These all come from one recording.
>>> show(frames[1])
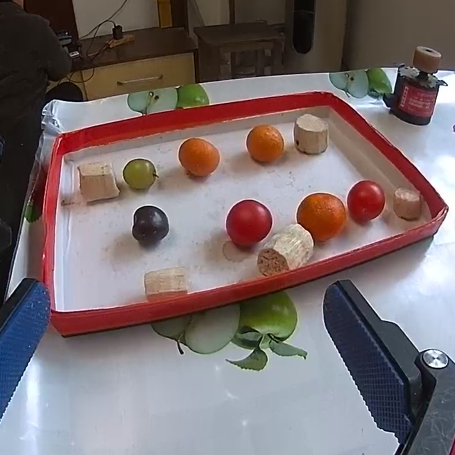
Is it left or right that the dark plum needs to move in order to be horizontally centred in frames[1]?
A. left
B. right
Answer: B
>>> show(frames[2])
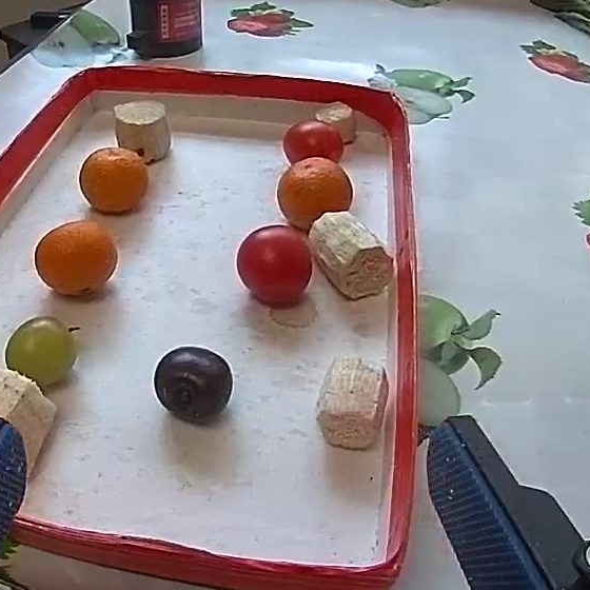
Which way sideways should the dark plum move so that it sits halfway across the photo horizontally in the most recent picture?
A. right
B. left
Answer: A
